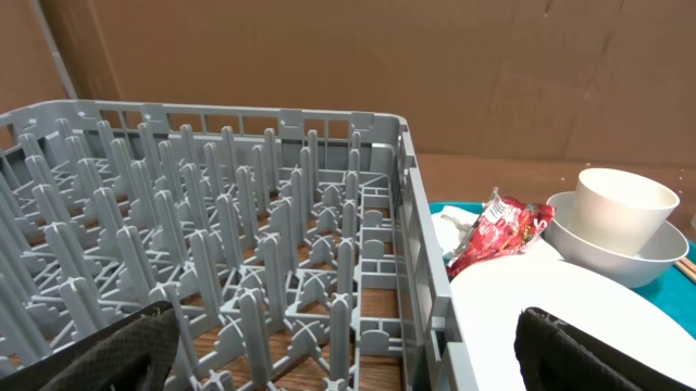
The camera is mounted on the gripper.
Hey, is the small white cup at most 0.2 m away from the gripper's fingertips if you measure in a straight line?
nope
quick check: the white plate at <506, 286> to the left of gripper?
nope
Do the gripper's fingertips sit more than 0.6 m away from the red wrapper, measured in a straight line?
nope
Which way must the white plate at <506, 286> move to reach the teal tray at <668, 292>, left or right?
right
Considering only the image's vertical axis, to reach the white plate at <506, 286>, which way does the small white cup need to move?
down
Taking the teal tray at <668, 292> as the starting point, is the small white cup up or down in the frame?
up
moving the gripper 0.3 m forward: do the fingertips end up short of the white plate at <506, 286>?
nope
